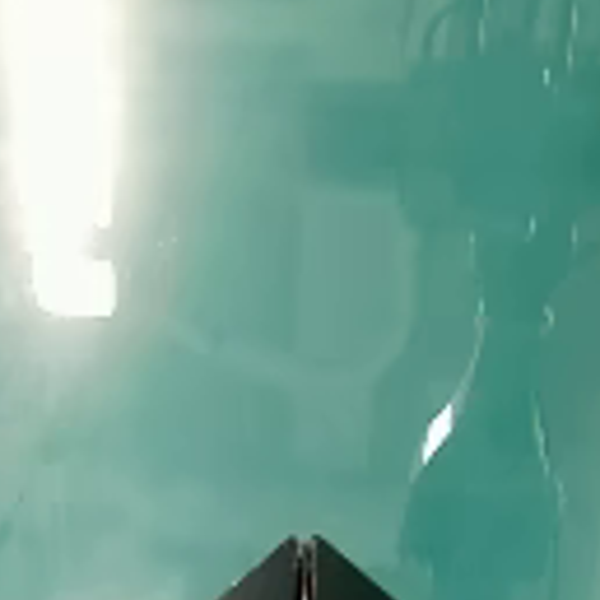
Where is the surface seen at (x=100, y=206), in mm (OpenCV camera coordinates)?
(-50, -23, 268)

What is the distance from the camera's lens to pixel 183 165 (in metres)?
0.263

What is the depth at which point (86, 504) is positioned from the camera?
0.970 feet

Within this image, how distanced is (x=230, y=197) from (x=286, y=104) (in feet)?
0.087

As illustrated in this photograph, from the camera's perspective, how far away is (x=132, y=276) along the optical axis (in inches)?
10.76

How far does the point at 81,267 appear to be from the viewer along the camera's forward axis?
27.4 centimetres

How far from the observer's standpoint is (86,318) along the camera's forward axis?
0.913 ft

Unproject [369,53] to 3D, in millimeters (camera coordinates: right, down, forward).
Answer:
(15, -55, 246)

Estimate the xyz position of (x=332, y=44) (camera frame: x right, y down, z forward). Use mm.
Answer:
(7, -57, 247)

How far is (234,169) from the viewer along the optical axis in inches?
10.27

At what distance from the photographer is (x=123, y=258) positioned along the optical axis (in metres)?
0.272

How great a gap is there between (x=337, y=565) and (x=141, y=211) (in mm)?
135

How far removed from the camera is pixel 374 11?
24.3cm

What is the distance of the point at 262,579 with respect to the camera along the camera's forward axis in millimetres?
145
